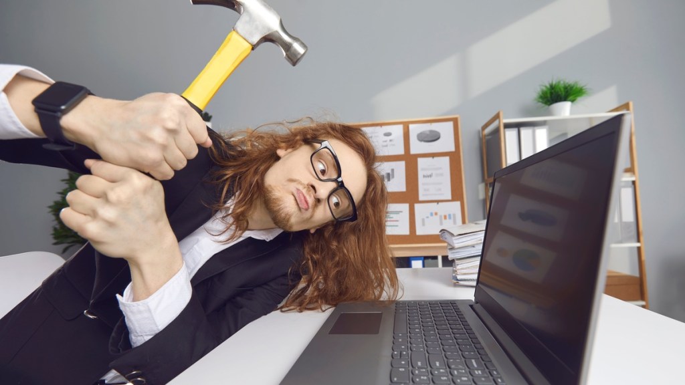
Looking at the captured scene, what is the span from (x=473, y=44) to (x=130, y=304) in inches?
102

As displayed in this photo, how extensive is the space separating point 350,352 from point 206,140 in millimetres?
407

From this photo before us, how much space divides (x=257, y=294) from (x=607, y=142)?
0.85 m

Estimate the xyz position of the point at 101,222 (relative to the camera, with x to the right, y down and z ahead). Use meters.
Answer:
(-0.35, 0.04, 0.51)

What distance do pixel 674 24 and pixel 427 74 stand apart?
161 cm

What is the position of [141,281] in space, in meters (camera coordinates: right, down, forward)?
(-0.37, 0.16, 0.65)

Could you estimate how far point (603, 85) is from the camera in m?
2.37

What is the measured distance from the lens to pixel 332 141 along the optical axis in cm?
130

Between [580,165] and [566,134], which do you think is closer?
[580,165]

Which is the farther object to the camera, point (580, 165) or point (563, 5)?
point (563, 5)

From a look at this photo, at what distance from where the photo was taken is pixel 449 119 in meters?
2.44

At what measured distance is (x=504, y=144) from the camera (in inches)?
81.5

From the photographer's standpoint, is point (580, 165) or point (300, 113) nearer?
point (580, 165)

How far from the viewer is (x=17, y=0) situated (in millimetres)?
2990

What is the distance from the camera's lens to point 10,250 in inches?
116

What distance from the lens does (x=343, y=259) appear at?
4.28 feet

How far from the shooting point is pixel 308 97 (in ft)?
8.75

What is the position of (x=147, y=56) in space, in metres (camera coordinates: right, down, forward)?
(-1.55, -1.08, 2.82)

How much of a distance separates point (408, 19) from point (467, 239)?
2.01 metres

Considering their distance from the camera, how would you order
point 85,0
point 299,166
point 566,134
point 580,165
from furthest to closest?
point 85,0, point 566,134, point 299,166, point 580,165

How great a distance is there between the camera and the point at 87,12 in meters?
2.91

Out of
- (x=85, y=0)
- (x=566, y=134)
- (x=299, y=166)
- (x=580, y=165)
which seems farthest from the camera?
(x=85, y=0)

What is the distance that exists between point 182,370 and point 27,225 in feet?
10.6
